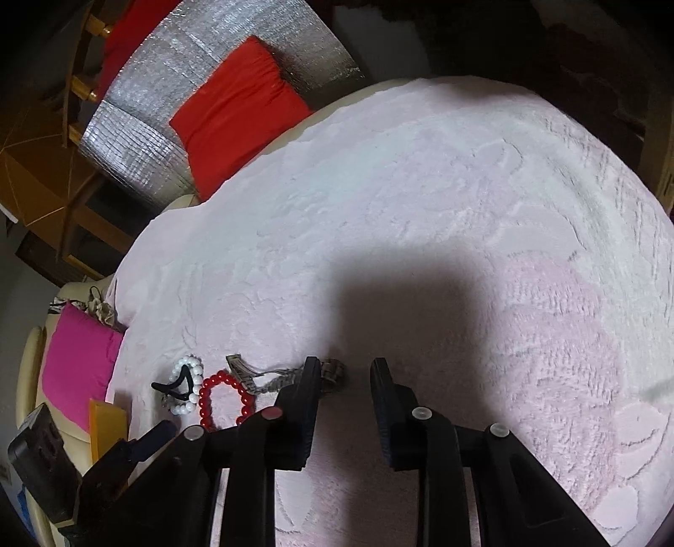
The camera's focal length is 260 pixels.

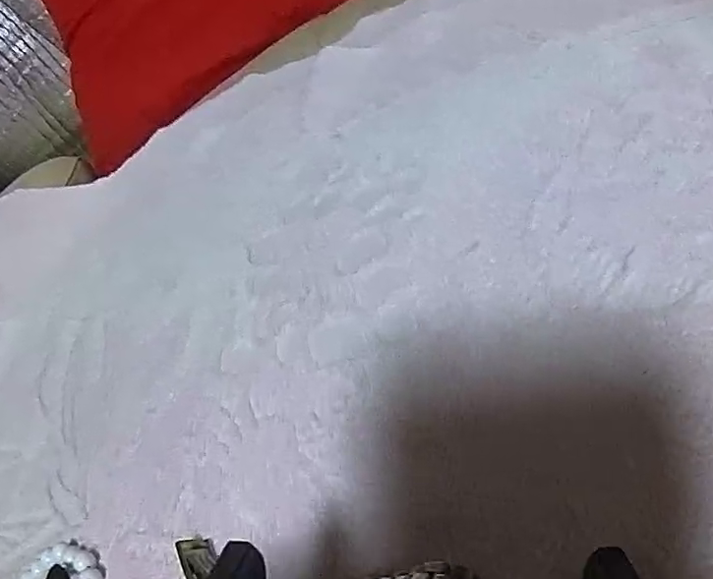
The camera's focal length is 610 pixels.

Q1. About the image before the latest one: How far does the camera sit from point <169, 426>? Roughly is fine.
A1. I'd say 0.18 m.

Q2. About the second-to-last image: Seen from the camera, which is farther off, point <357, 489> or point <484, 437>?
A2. Point <357, 489> is further.

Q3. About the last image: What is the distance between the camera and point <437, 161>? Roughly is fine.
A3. About 0.23 m from the camera.

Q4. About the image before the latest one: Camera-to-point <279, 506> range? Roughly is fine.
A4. That's 0.12 m.

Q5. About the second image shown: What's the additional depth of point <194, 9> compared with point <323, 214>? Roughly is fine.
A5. Close to 0.38 m.

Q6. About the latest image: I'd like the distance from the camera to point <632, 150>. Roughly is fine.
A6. Roughly 0.18 m.

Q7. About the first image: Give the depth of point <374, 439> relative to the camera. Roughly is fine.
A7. 0.11 m.

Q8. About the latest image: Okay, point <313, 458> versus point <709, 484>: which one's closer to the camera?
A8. Point <709, 484> is nearer.

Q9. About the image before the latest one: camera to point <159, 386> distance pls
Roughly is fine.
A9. Point <159, 386> sits about 0.20 m away.

